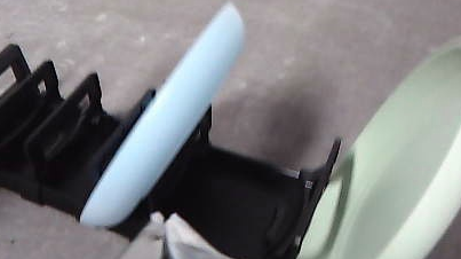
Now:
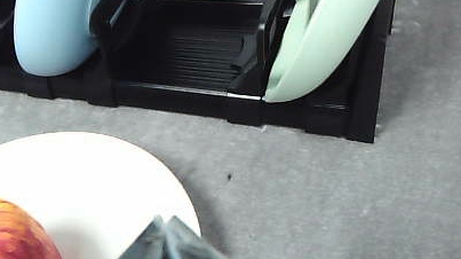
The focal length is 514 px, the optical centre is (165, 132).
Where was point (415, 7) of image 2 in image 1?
hidden
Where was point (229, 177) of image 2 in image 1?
out of view
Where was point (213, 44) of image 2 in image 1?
[249, 202]
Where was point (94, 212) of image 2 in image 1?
out of view
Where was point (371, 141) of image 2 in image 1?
out of view
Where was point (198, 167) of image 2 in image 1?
out of view
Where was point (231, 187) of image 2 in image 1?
out of view
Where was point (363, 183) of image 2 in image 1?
out of view
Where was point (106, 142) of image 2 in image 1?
out of view
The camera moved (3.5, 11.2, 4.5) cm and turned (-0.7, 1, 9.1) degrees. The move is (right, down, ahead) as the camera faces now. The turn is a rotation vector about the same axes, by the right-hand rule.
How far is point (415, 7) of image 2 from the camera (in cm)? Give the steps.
Match in image 1: hidden, so can't triangulate
Estimated depth ~ 38.3 cm
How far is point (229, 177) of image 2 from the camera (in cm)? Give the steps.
Match in image 1: out of view, so can't triangulate
Estimated depth ~ 31.9 cm
